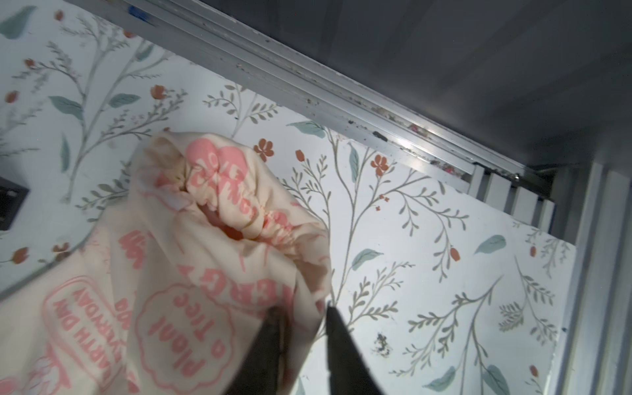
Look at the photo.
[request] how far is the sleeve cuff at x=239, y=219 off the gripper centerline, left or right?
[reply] 4.1 cm left.
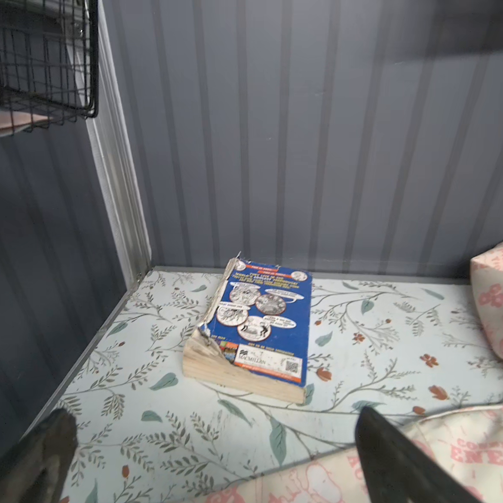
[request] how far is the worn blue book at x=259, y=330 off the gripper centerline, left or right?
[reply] 5.6 cm right.
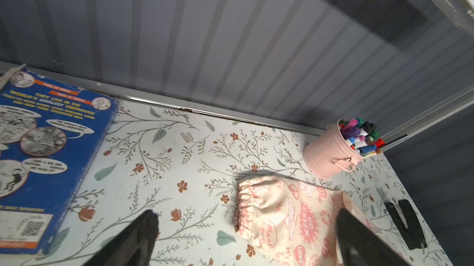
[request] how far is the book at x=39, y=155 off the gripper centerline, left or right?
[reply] 24.0 cm left.
